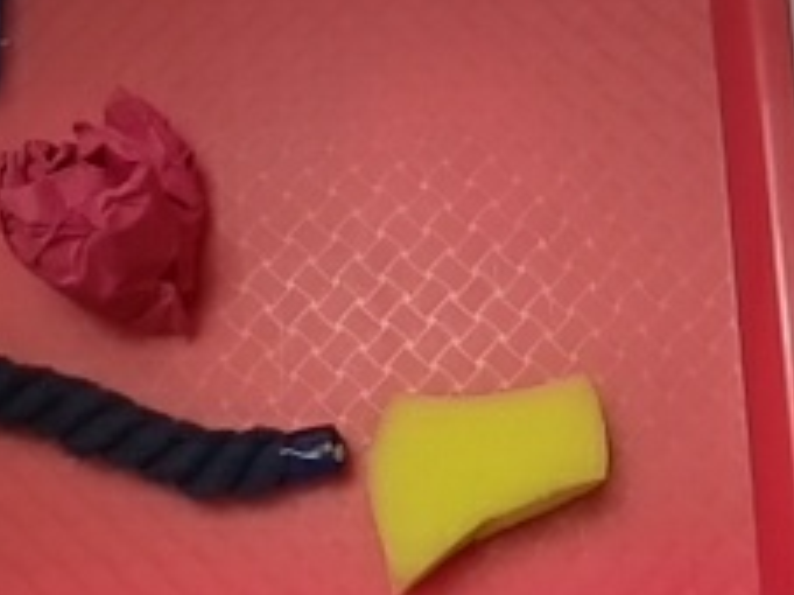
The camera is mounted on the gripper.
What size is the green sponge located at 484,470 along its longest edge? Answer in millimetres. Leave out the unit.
61

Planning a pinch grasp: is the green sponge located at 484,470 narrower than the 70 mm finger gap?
Yes

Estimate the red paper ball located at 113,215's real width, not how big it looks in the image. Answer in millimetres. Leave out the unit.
48

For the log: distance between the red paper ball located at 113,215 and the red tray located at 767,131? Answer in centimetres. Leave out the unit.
15.9

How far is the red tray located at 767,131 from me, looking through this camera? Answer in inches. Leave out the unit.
11.3

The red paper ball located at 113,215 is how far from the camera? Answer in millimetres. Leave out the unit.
260

